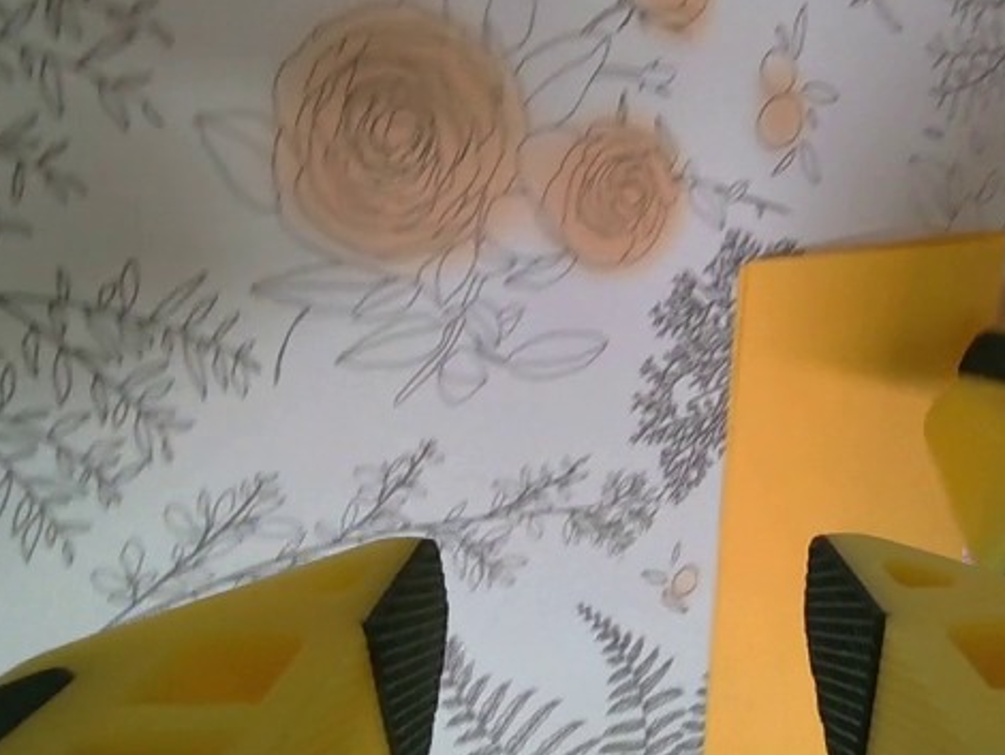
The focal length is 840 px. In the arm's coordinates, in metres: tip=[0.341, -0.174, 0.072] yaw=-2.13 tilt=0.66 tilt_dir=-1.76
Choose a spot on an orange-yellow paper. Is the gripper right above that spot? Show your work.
Orange-yellow paper: at (852, 334)
Spot straight below the gripper: (422, 412)
Gap right in the image ≈ 0.108 m
Gap up in the image ≈ -0.008 m (as if seen from straight overhead; perspective puts the point's pixel above the landing spot)
Image right, in the arm's axes = (cos(yaw), sin(yaw)) = (cos(-2.13), sin(-2.13)) = (-0.531, -0.848)
Image up, in the arm's axes = (-sin(yaw), cos(yaw)) = (0.848, -0.531)
Move = gap right · image right + gap up · image up = 0.108 · (-0.531, -0.848) + (-0.008) · (0.848, -0.531) = (-0.064, -0.087) m
Target = tip + move = (0.341, -0.174) + (-0.064, -0.087) = (0.277, -0.261) m
Distance to move = √((-0.064)² + (-0.087)²) = 0.108 m
Lined up (within 0.02 m)? 0.108 ≥ 0.02, so no
